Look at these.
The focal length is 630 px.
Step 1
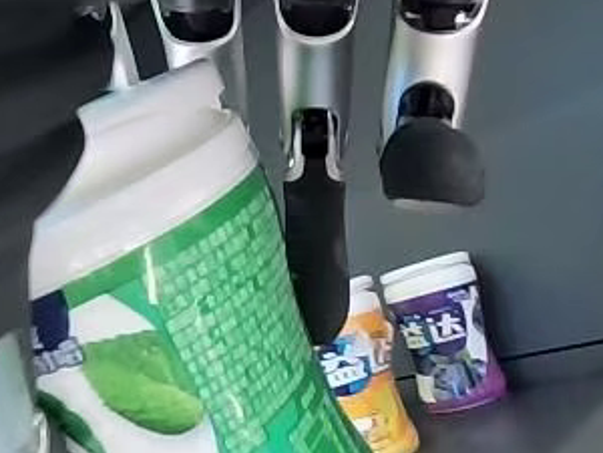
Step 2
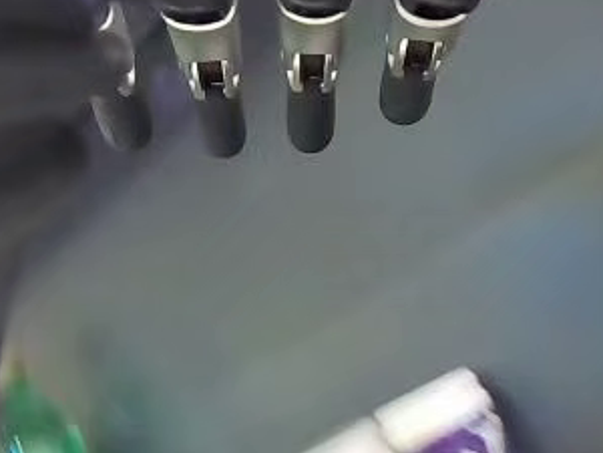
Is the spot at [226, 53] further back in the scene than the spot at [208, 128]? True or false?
False
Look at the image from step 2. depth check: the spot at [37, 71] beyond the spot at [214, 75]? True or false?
False
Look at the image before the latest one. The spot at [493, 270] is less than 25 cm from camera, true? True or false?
False
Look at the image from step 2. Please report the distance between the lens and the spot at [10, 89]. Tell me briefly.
The depth is 5.5 cm.
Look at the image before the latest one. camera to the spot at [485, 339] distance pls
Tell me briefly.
Estimated at 34.1 cm.
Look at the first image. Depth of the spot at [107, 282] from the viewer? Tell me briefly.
Roughly 8.7 cm.
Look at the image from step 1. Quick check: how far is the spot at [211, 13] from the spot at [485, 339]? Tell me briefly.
That's roughly 26.3 cm.
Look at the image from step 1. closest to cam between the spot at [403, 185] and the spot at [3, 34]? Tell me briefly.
I'd say the spot at [3, 34].
